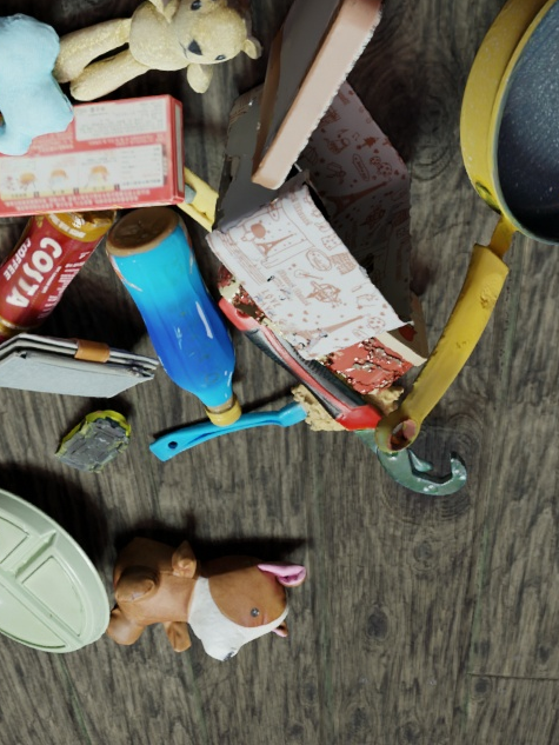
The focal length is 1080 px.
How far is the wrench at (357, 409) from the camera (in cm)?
91.0
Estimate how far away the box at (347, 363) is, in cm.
84.8
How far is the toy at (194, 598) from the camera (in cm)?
113.0
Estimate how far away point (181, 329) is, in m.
0.87
